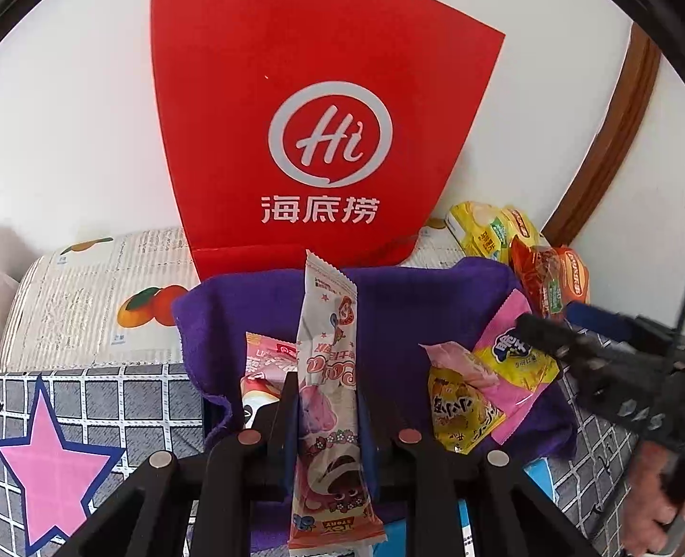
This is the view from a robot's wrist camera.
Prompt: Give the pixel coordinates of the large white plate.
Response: Can't see any large white plate.

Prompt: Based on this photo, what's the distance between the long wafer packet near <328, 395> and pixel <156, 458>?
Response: ~2.4 inches.

